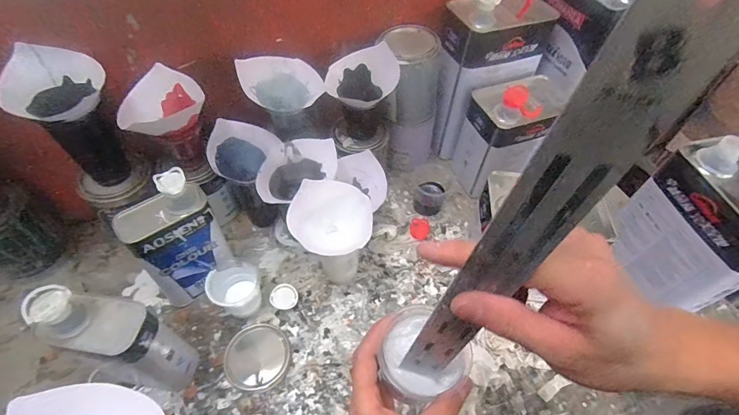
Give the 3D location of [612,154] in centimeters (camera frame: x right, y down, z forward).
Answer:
(8.3, -1.8, 13.4)

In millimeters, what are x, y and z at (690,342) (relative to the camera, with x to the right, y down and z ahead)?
(175, 74, 213)

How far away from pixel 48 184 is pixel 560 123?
0.786m

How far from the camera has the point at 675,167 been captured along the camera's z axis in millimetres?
520

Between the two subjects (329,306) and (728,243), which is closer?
(728,243)

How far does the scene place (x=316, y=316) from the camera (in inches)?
24.49

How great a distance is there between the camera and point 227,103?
0.638m

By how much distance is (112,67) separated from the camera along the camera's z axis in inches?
21.65

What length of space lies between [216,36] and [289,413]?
1.805 feet

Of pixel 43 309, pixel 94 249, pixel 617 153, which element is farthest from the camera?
pixel 94 249

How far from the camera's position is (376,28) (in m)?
0.671

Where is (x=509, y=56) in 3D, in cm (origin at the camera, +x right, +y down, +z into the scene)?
(24.1, -26.1, 67.2)

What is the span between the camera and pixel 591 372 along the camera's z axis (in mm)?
199

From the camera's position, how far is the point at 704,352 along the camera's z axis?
21.2cm

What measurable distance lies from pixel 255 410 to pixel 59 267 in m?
0.432

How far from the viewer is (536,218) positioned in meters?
0.163

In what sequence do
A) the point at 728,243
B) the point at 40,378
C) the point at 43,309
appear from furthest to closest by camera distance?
the point at 40,378, the point at 728,243, the point at 43,309

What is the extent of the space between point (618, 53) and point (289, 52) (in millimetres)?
597

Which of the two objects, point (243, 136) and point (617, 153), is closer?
point (617, 153)

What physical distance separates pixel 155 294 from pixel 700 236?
2.632 feet

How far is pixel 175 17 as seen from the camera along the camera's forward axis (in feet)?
1.777

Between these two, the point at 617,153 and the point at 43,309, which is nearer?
the point at 617,153

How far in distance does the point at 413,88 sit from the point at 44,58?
53.0 cm
